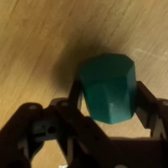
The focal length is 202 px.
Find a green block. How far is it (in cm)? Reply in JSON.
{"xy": [110, 88], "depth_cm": 13.3}
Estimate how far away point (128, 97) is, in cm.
13.6
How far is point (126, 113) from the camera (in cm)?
14.0
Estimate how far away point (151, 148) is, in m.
0.09
